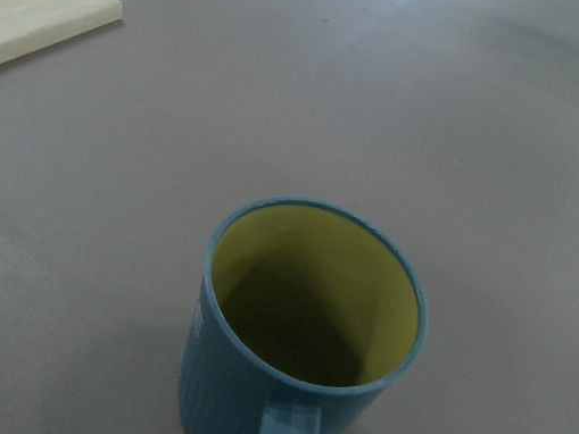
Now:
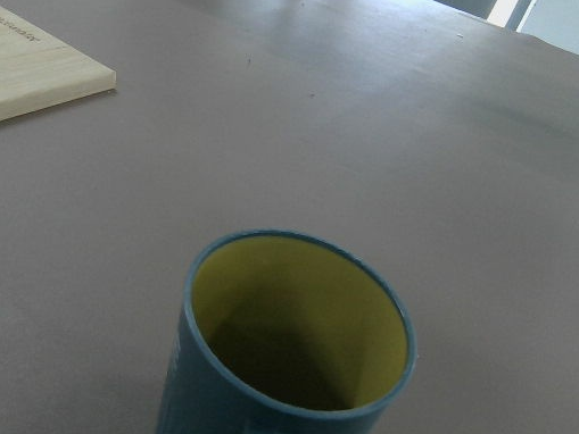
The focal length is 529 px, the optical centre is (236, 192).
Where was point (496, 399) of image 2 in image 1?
[499, 339]
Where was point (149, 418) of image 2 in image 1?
[173, 365]
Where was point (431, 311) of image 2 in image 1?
[441, 253]
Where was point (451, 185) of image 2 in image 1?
[466, 118]
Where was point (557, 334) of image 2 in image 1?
[563, 273]
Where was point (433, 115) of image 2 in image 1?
[453, 38]
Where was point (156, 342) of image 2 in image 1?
[176, 291]
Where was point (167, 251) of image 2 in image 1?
[183, 198]
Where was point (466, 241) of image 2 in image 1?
[479, 178]
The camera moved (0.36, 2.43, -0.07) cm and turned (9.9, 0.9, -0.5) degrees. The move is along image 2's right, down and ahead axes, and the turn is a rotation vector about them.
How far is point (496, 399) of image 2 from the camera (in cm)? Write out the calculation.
Same point in image 1: (499, 339)
Lens distortion: small
Corrected for the turn = (499, 339) rotated by (-9.9, -0.9, 0.5) degrees = (504, 444)
Parallax in y = 444 − 399 = 45 px
Pixels from centre = 444 − 192 = 252 px
Depth = (focal length × move down − pixels from centre × move ahead) ÷ parallax = (529 × 2.43 − 252 × (-0.07)) ÷ 45 = (1285.47 − (-17.64)) ÷ 45 = 1303.11 ÷ 45 = 29.0 cm
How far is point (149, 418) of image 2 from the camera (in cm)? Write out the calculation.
Same point in image 1: (173, 365)
Lens distortion: small
Corrected for the turn = (173, 365) rotated by (-9.9, -0.9, 0.5) degrees = (157, 473)
Parallax in y = 473 − 418 = 55 px
Pixels from centre = 473 − 192 = 281 px
Depth = (focal length × move down − pixels from centre × move ahead) ÷ parallax = (529 × 2.43 − 281 × (-0.07)) ÷ 55 = (1285.47 − (-19.67)) ÷ 55 = 1305.14 ÷ 55 = 23.7 cm
